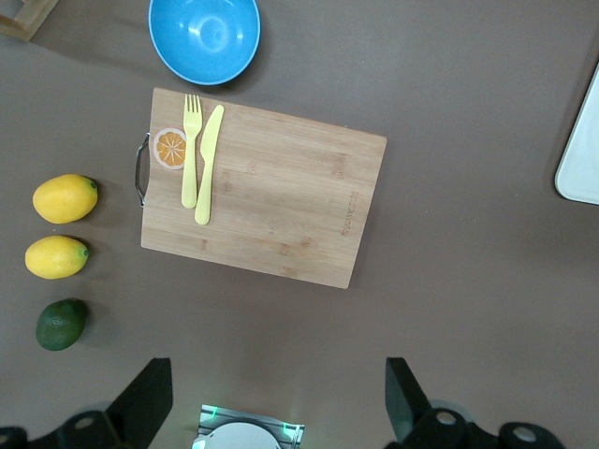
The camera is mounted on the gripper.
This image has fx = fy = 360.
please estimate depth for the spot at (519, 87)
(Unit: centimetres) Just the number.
49.1
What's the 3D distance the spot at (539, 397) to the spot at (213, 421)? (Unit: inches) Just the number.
23.1
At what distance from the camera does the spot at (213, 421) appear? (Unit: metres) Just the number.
0.666
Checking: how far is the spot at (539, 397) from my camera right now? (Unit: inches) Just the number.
24.9
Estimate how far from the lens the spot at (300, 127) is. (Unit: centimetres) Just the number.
50.2
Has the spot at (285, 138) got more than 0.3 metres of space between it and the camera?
Yes.
